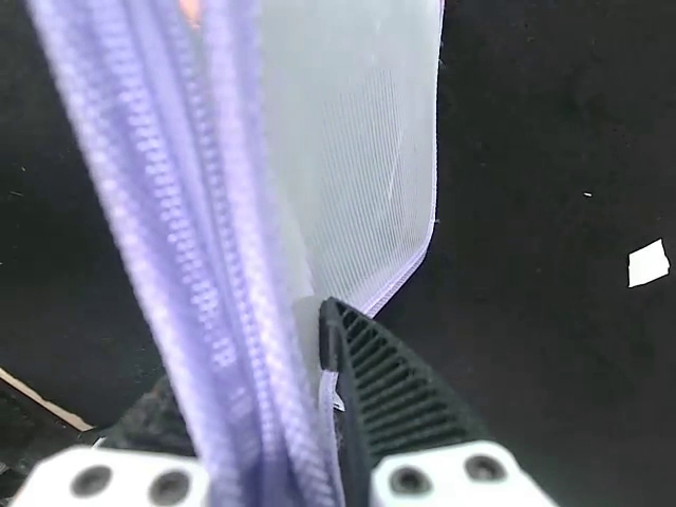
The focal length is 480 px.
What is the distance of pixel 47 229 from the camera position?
0.241 m

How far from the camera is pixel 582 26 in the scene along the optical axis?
24.1 cm

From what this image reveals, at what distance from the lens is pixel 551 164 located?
0.254m

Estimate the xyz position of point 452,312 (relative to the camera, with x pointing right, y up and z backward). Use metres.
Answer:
(0.067, -0.035, -0.267)

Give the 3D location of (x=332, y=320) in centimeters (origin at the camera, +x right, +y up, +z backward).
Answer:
(0.0, -1.9, -12.4)

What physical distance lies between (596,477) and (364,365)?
0.893 ft

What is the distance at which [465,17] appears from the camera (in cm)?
23.6

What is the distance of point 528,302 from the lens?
0.882 feet

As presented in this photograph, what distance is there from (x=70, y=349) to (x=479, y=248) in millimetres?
225

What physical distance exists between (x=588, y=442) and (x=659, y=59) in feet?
0.719

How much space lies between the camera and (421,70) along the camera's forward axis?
23.2 centimetres

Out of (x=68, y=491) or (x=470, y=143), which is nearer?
(x=68, y=491)

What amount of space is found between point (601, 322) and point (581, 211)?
2.62 inches

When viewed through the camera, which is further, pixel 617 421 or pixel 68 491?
pixel 617 421

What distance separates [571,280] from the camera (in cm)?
26.8

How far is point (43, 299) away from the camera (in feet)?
0.815

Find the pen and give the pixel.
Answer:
(189, 10)
